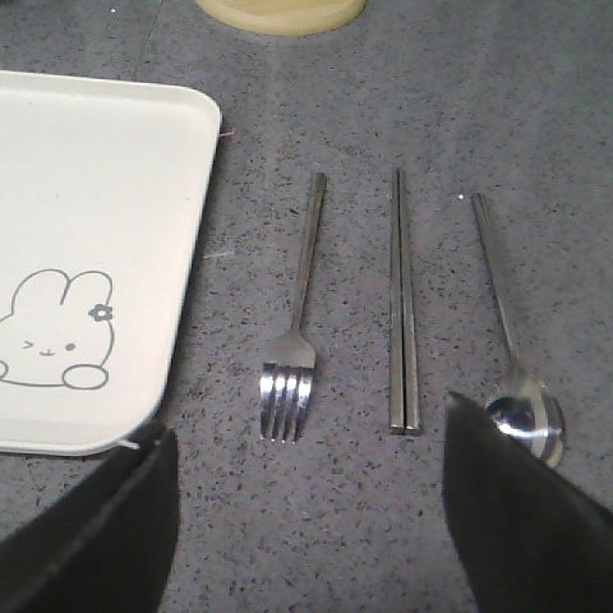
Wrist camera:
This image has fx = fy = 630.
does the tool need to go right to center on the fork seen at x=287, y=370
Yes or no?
no
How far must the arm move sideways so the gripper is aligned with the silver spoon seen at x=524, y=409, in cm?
right 10.0
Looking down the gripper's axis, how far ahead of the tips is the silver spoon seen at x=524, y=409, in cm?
16.3
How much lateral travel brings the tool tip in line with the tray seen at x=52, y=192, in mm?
left 151
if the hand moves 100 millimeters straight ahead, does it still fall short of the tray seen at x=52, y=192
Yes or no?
yes
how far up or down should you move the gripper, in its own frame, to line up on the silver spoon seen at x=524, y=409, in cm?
down 8.6
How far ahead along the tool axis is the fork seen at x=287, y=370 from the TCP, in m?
0.170
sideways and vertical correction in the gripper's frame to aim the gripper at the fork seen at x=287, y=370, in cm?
left 1.1 / down 7.0
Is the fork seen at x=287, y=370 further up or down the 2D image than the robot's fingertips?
up
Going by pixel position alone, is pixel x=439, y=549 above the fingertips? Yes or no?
no
